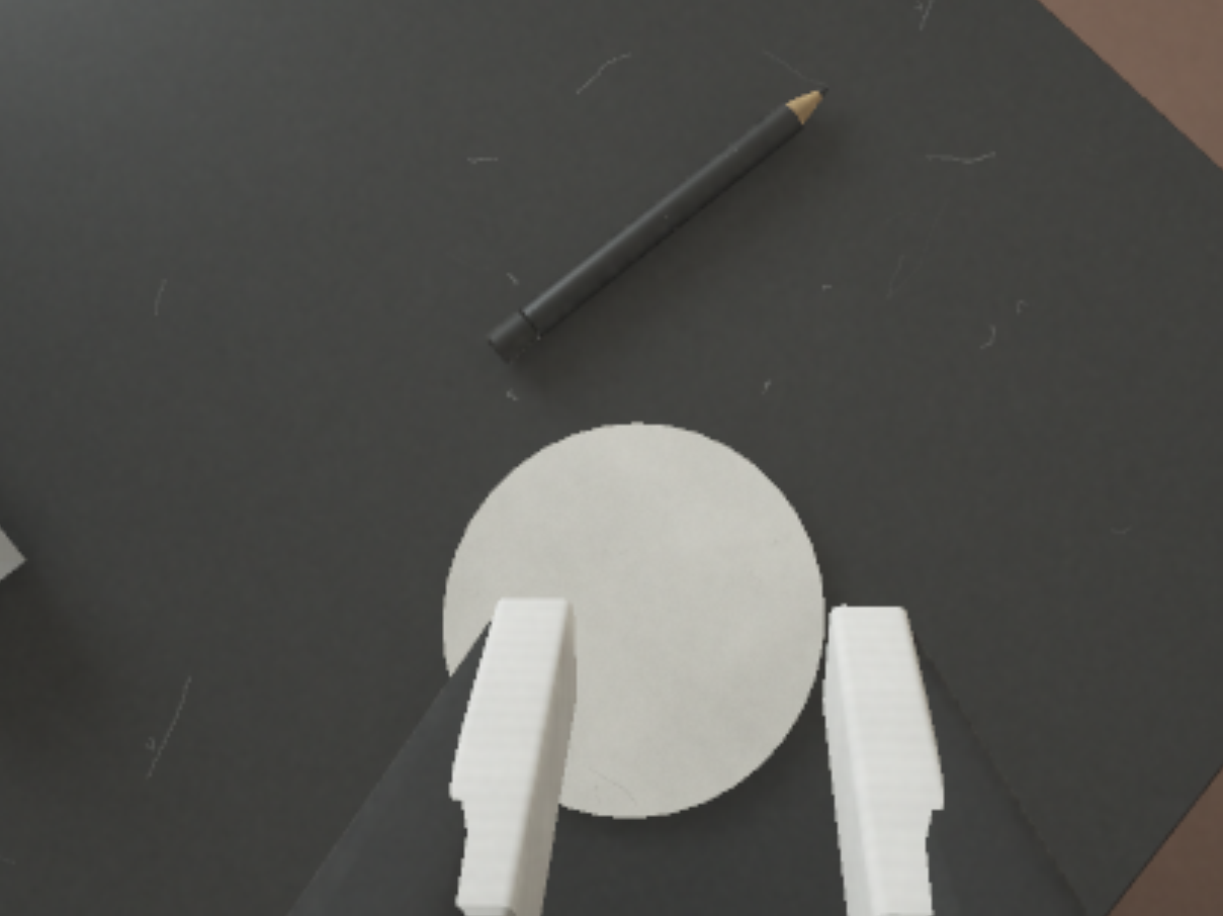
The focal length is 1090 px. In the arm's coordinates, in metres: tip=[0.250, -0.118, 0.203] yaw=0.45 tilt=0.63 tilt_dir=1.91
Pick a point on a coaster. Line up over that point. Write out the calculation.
Coaster: pixel (653, 608)
Spot straight below the gripper: (648, 572)
Gap right in the image ≈ 0.002 m
Gap up in the image ≈ -0.009 m
Image right, in the arm's axes = (cos(yaw), sin(yaw)) = (cos(0.45), sin(0.45)) = (0.900, 0.435)
Image up, in the arm's axes = (-sin(yaw), cos(yaw)) = (-0.435, 0.900)
Move = gap right × image right + gap up × image up = 0.002 × (0.900, 0.435) + (-0.009) × (-0.435, 0.900) = (0.006, -0.007) m
Goal = tip + move = (0.250, -0.118) + (0.006, -0.007) = (0.256, -0.125) m
Distance to move = √(0.006² + (-0.007)²) = 0.009 m
Lined up to begin with (within 0.02 m)? 0.009 < 0.02, so yes
